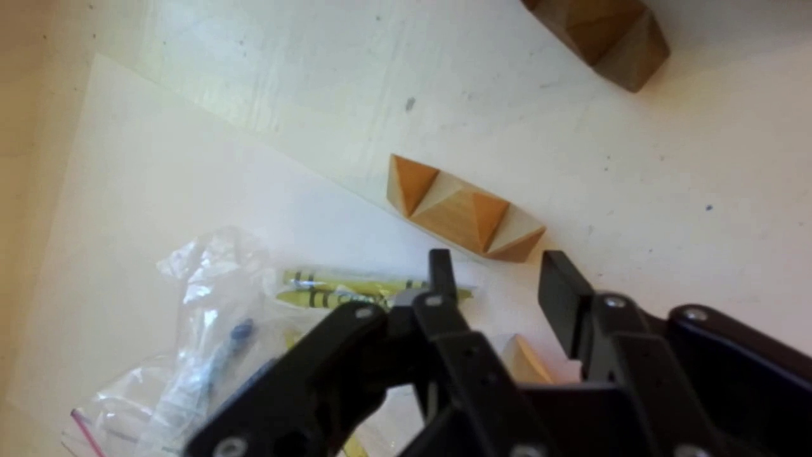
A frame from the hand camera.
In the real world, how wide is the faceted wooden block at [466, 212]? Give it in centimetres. Approximately 2.4 centimetres.
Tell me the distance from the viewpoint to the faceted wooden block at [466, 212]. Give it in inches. Approximately 6.8 inches.
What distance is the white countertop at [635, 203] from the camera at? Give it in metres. Approximately 0.177 metres.
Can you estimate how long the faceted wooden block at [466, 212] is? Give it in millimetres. Approximately 62 millimetres.
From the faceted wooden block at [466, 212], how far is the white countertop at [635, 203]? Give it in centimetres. Approximately 6.5 centimetres.
